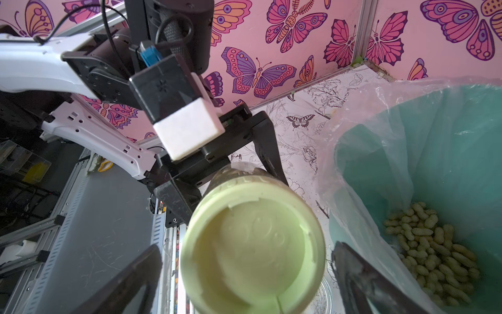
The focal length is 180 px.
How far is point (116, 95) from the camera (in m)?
0.205
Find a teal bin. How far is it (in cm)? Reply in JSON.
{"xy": [417, 149], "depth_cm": 25.5}
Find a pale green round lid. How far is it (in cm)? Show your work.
Position in the image: (251, 258)
Edge pixels: (182, 244), (324, 244)
Span in the image = 324 − 182 = 142 px
True span ≈ 7.5 cm
Depth = focal length × true span / span in the image = 180 × 7.5 / 142 = 9.5 cm
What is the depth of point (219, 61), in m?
0.618
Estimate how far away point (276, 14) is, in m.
0.556
